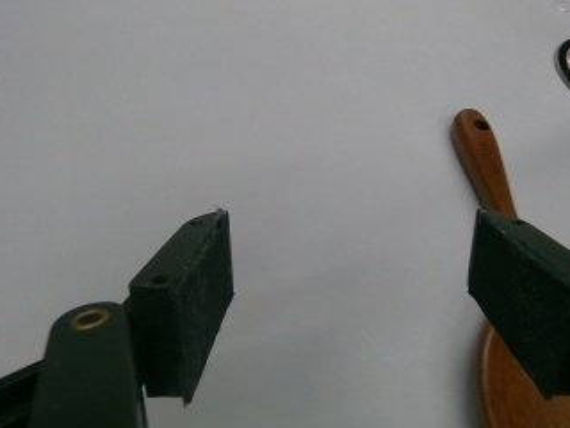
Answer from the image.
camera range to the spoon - 19.4 cm.
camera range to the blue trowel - No blue trowel in this image.
